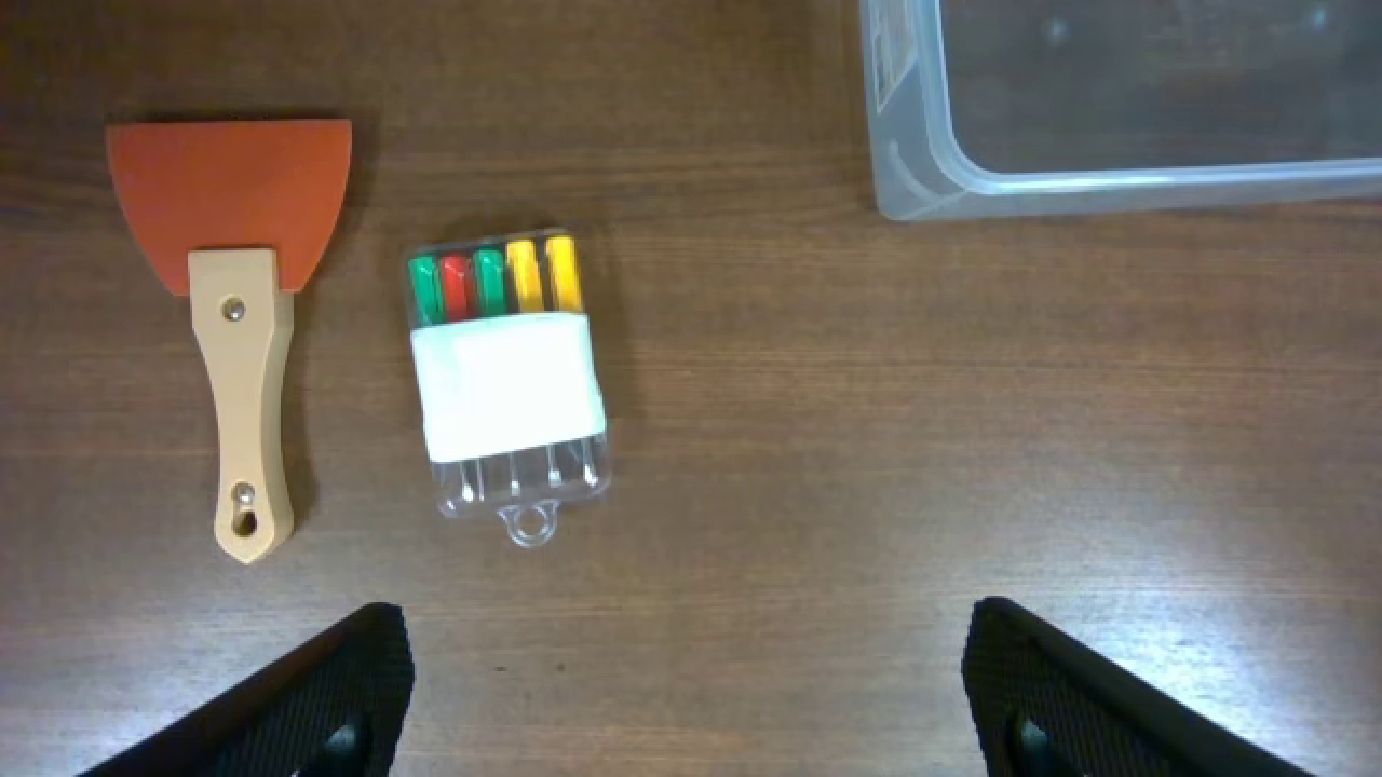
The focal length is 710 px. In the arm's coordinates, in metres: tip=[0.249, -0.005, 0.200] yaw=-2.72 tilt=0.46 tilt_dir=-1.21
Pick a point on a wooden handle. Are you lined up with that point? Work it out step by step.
Wooden handle: at (242, 309)
Going straight down, the gripper lands at: (676, 469)
Offset right in the picture ≈ -0.179 m
Offset up in the picture ≈ 0.066 m
Picture right, in the arm's axes = (cos(yaw), sin(yaw)) = (cos(-2.72), sin(-2.72)) = (-0.912, -0.409)
Picture up, in the arm's axes = (-sin(yaw), cos(yaw)) = (0.409, -0.912)
Move = offset right * picture right + offset up * picture up = -0.179 * (-0.912, -0.409) + 0.066 * (0.409, -0.912) = (0.190, 0.013) m
Target = tip + move = (0.249, -0.005) + (0.190, 0.013) = (0.439, 0.008) m
Distance to move = sqrt(0.190^2 + 0.013^2) = 0.190 m
Lined up (within 0.02 m)? 0.190 >= 0.02, so no
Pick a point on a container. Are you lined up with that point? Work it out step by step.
Container: at (497, 309)
Going straight down, the gripper lands at: (676, 469)
Offset right in the picture ≈ -0.074 m
Offset up in the picture ≈ 0.066 m
Picture right, in the arm's axes = (cos(yaw), sin(yaw)) = (cos(-2.72), sin(-2.72)) = (-0.912, -0.409)
Picture up, in the arm's axes = (-sin(yaw), cos(yaw)) = (0.409, -0.912)
Move = offset right * picture right + offset up * picture up = -0.074 * (-0.912, -0.409) + 0.066 * (0.409, -0.912) = (0.094, -0.030) m
Target = tip + move = (0.249, -0.005) + (0.094, -0.030) = (0.343, -0.035) m
Distance to move = sqrt(0.094^2 + (-0.030)^2) = 0.099 m
Lined up (within 0.02 m)? 0.099 >= 0.02, so no
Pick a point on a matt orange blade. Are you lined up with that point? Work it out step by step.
Matt orange blade: at (227, 184)
Going straight down, the gripper lands at: (676, 469)
Offset right in the picture ≈ -0.185 m
Offset up in the picture ≈ 0.117 m
Picture right, in the arm's axes = (cos(yaw), sin(yaw)) = (cos(-2.72), sin(-2.72)) = (-0.912, -0.409)
Picture up, in the arm's axes = (-sin(yaw), cos(yaw)) = (0.409, -0.912)
Move = offset right * picture right + offset up * picture up = -0.185 * (-0.912, -0.409) + 0.117 * (0.409, -0.912) = (0.217, -0.031) m
Target = tip + move = (0.249, -0.005) + (0.217, -0.031) = (0.466, -0.036) m
Distance to move = sqrt(0.217^2 + (-0.031)^2) = 0.219 m
Lined up (within 0.02 m)? 0.219 >= 0.02, so no
